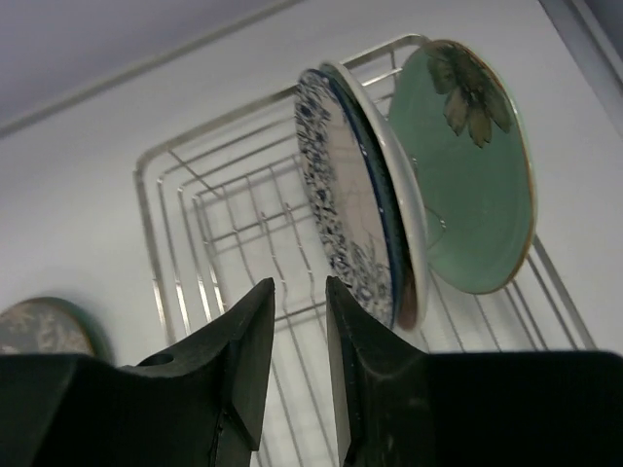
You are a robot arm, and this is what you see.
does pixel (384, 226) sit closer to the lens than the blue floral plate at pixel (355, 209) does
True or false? true
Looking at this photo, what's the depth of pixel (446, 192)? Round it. roughly 31cm
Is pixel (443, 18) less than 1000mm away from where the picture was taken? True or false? true
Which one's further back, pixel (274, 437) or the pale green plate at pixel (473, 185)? pixel (274, 437)
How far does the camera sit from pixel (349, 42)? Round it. roughly 48cm
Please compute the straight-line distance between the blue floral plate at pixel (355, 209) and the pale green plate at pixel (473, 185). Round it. roughly 9cm
